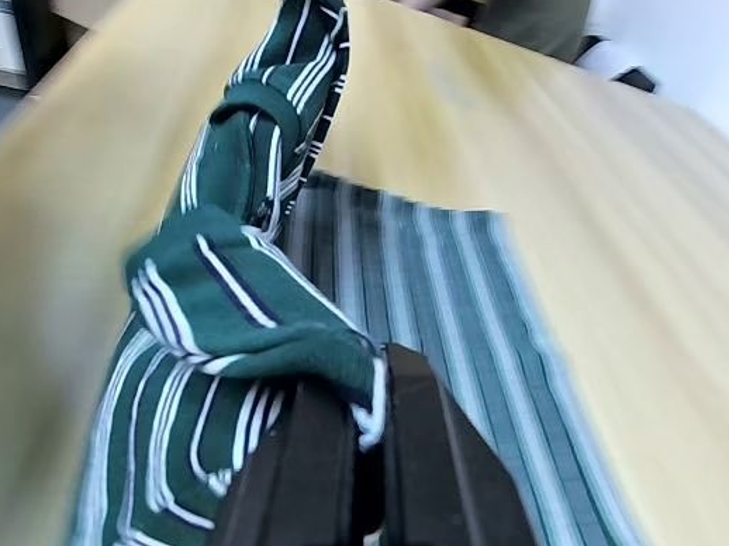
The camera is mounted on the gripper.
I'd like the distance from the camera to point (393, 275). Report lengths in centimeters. ~30.6 cm.
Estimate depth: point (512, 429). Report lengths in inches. ~9.4 in.
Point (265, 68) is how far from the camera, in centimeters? ~19.9 cm.
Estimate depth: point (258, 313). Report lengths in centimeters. ~8.4 cm.
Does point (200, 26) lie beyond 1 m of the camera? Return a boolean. False
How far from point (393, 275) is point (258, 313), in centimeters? ~22.6 cm.
